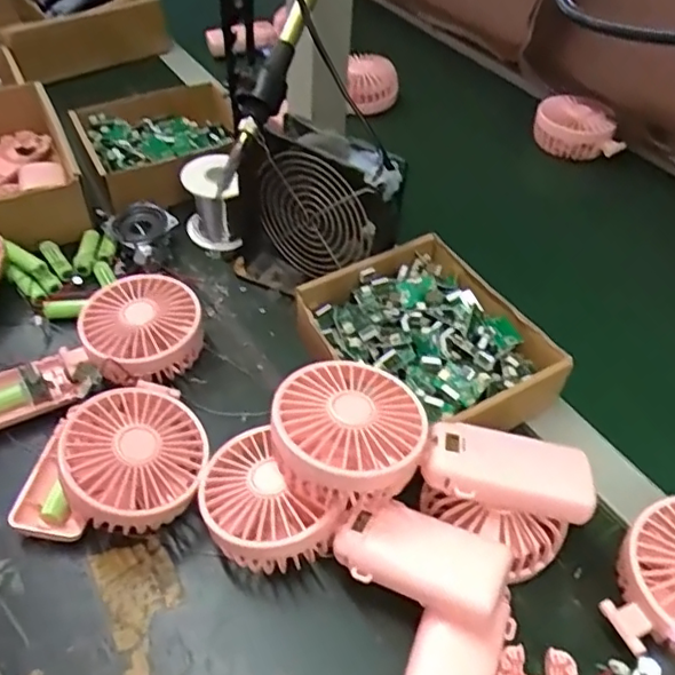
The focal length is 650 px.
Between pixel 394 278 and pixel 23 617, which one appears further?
pixel 394 278

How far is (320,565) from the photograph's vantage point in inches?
15.47

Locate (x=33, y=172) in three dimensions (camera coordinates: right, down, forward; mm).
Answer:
(-303, -165, 644)

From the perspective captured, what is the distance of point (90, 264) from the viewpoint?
1.853 feet

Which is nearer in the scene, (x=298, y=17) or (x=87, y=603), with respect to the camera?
(x=87, y=603)

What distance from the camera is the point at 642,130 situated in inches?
27.92

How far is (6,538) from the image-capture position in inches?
16.18

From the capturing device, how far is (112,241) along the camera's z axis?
1.900 ft

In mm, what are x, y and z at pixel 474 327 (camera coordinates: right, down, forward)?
(101, -7, 480)

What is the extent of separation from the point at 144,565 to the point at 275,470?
10.0 cm

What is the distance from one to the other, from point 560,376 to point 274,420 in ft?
0.68

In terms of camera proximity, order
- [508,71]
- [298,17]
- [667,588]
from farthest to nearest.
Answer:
[508,71]
[298,17]
[667,588]

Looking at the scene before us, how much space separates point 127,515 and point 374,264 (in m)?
0.26

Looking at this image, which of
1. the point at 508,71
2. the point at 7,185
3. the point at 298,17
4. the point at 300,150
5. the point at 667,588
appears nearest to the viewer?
the point at 667,588

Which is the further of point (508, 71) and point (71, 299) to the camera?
point (508, 71)

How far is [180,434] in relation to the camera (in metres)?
0.42

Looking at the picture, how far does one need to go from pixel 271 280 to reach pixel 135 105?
0.841 feet

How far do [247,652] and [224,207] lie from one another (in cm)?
35.9

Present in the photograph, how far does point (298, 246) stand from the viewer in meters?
0.56

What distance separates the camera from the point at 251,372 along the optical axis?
0.50m

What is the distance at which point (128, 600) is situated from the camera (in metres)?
0.38

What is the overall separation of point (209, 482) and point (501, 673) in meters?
0.20

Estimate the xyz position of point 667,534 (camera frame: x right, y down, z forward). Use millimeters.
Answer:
(192, 115, 377)
